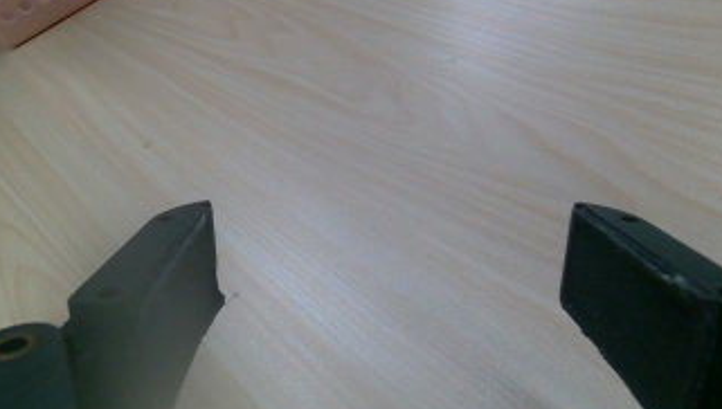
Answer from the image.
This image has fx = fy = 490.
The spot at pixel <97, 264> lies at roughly 20.7 cm from the camera.
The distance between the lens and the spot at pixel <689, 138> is 18.7 cm.
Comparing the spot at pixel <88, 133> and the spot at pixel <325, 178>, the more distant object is the spot at pixel <88, 133>.
